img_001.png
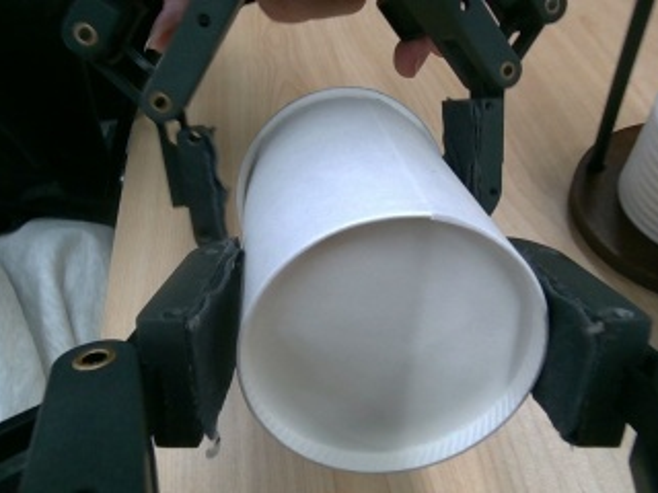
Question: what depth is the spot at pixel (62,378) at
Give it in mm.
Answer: Around 62mm.

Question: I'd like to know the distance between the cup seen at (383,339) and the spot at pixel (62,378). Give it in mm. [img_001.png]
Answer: Around 49mm.

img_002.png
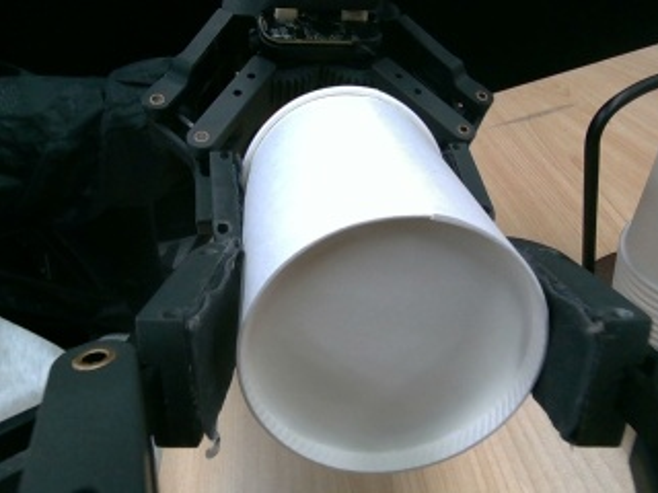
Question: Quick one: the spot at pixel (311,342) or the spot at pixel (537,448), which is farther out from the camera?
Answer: The spot at pixel (537,448).

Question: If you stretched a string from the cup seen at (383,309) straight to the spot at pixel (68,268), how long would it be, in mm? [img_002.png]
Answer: Around 363mm.

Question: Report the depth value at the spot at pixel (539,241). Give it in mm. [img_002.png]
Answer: Around 321mm.

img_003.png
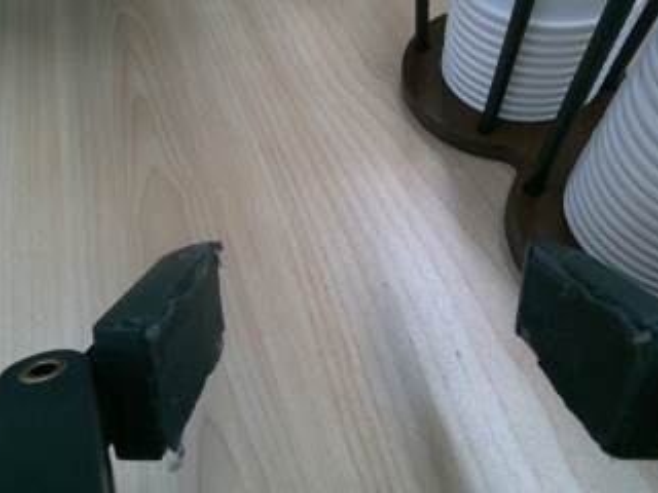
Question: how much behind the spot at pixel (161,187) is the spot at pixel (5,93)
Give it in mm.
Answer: Around 50mm.

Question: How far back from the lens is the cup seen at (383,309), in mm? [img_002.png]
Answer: Around 76mm.

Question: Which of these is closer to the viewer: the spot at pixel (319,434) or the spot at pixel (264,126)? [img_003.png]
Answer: The spot at pixel (319,434).

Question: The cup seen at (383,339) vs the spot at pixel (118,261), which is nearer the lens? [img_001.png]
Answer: The cup seen at (383,339).

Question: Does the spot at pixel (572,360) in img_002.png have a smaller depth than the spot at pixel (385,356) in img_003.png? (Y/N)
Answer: Y.

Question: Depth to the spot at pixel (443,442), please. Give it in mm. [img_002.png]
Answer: Around 83mm.

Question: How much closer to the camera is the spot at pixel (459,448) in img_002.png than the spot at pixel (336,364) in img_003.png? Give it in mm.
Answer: 87mm.

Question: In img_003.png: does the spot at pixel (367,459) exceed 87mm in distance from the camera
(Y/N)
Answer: Y.

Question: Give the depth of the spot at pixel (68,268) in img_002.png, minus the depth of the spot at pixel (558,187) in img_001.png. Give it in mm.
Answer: 124mm.

